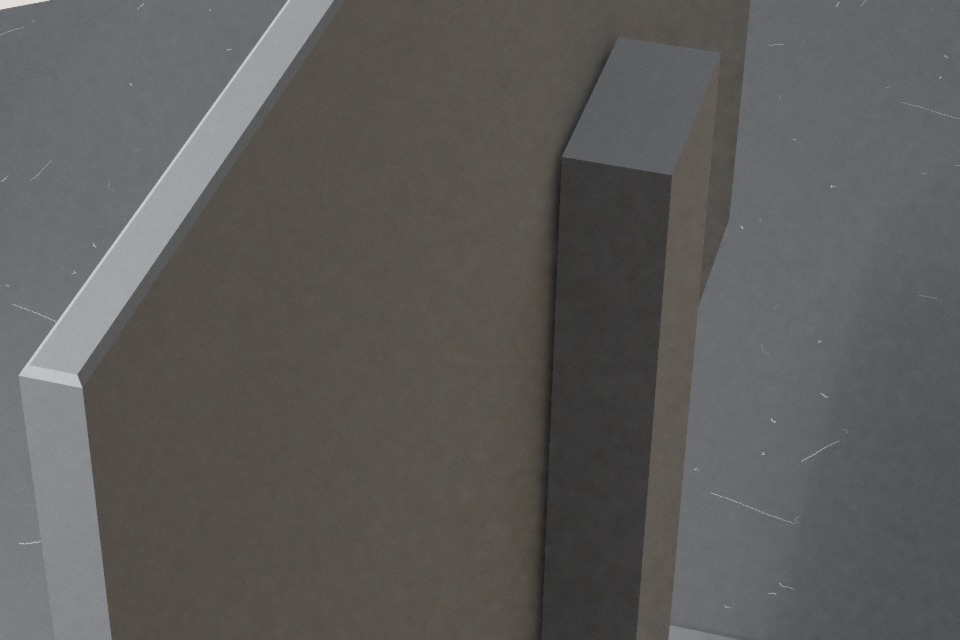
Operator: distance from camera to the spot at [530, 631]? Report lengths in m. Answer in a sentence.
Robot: I'd estimate 0.593 m.
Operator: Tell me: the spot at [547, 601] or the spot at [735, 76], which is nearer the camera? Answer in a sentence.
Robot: The nearer one is the spot at [547, 601].
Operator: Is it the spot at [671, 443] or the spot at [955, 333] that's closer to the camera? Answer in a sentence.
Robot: The spot at [671, 443] is closer to the camera.
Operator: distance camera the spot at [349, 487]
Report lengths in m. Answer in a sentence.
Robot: The spot at [349, 487] sits about 0.390 m away.
